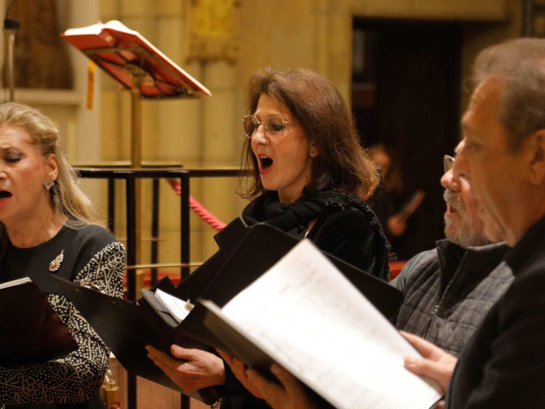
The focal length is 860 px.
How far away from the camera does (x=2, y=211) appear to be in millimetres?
2461

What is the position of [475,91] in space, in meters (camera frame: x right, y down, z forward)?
(0.31, -0.17, 1.35)

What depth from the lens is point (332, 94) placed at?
2306mm

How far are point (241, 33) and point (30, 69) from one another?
1593 mm

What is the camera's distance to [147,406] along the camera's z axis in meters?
3.52

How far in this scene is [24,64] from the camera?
6.22 meters

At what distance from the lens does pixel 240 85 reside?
6541 millimetres

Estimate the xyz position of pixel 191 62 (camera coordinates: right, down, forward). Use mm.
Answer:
(-595, -1042, 6345)

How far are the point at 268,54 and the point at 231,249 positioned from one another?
15.5 ft

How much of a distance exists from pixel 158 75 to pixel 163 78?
0.03 metres

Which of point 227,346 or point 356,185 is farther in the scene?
point 356,185

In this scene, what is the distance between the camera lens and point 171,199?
21.1 ft

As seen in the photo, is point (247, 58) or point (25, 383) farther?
point (247, 58)

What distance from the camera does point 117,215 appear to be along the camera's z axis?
654cm

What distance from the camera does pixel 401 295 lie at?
158cm

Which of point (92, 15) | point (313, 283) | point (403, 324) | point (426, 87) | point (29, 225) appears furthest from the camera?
point (426, 87)

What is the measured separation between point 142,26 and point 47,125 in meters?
3.90

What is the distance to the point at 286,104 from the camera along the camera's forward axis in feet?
7.49

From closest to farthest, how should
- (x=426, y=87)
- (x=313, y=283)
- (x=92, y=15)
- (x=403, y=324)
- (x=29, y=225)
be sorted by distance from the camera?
(x=313, y=283) < (x=403, y=324) < (x=29, y=225) < (x=92, y=15) < (x=426, y=87)

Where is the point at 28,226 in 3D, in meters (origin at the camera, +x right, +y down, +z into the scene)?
(-0.71, 0.06, 2.49)

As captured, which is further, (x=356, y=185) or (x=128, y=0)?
(x=128, y=0)

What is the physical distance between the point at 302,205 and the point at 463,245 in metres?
0.43

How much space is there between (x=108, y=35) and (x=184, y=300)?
234 centimetres
